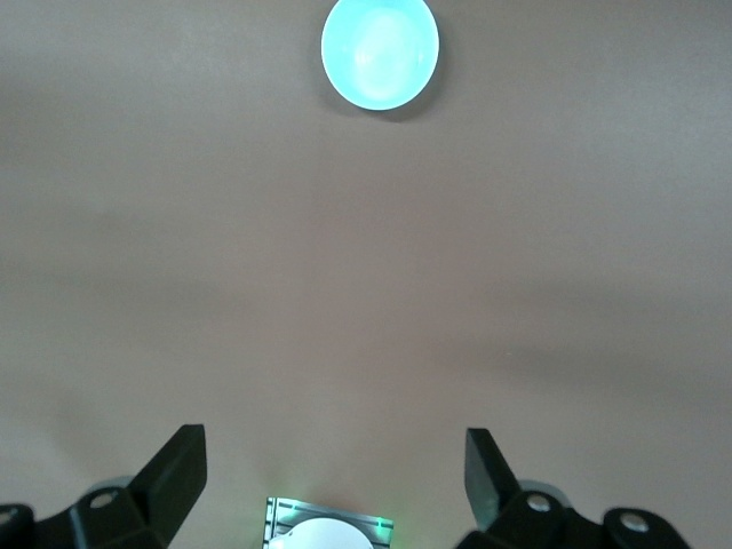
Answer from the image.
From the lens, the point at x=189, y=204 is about 55.8 cm away.
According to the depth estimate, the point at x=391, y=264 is 55.4 cm from the camera.
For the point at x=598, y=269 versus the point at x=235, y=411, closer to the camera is the point at x=598, y=269.
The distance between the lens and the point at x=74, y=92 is 53.2 cm.
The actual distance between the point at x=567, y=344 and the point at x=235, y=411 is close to 46.5 cm.
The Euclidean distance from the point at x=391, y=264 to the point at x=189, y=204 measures 26.7 cm.
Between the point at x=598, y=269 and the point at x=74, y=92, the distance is 67.0 cm.
